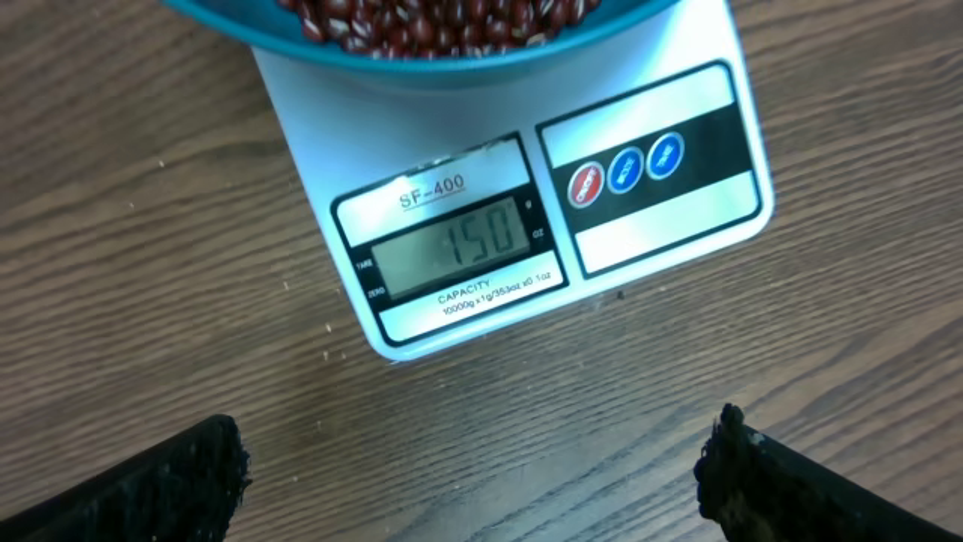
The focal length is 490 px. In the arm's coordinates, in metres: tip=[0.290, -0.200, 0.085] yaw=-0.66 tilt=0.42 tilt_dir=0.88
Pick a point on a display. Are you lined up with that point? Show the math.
Display: at (432, 255)
Where the gripper would land: (477, 349)
Gap right in the picture ≈ -0.016 m
Gap up in the picture ≈ 0.037 m
Picture right, in the arm's axes = (cos(yaw), sin(yaw)) = (cos(-0.66), sin(-0.66)) = (0.790, -0.613)
Picture up, in the arm's axes = (-sin(yaw), cos(yaw)) = (0.613, 0.790)
Move = gap right × picture right + gap up × picture up = -0.016 × (0.790, -0.613) + 0.037 × (0.613, 0.790) = (0.010, 0.039) m
Target = tip + move = (0.290, -0.200) + (0.010, 0.039) = (0.300, -0.161) m
Length of the move = √(0.010² + 0.039²) = 0.040 m
Lined up (within 0.02 m)? 0.040 ≥ 0.02, so no
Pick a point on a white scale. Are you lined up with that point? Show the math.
White scale: at (509, 194)
Where the gripper would land: (477, 349)
Gap right in the picture ≈ 0.010 m
Gap up in the picture ≈ 0.057 m
Picture right, in the arm's axes = (cos(yaw), sin(yaw)) = (cos(-0.66), sin(-0.66)) = (0.790, -0.613)
Picture up, in the arm's axes = (-sin(yaw), cos(yaw)) = (0.613, 0.790)
Move = gap right × picture right + gap up × picture up = 0.010 × (0.790, -0.613) + 0.057 × (0.613, 0.790) = (0.043, 0.039) m
Target = tip + move = (0.290, -0.200) + (0.043, 0.039) = (0.333, -0.161) m
Length of the move = √(0.043² + 0.039²) = 0.058 m
Lined up (within 0.02 m)? 0.058 ≥ 0.02, so no
